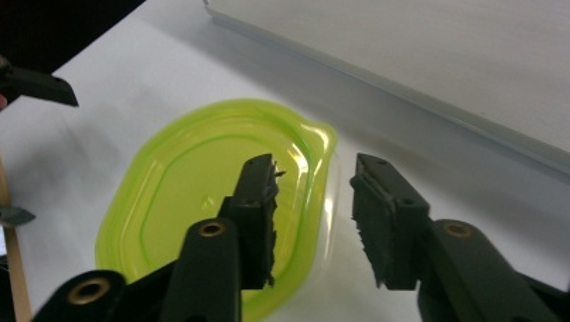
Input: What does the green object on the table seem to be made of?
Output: Shiny plastic
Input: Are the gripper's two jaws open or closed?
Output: The jaws are open, with a gap between them.
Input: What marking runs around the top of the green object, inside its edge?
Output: A rounded outline ridge
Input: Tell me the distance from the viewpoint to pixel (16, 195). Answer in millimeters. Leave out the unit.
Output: 280
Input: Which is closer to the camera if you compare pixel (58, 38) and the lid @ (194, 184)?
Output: lid @ (194, 184)
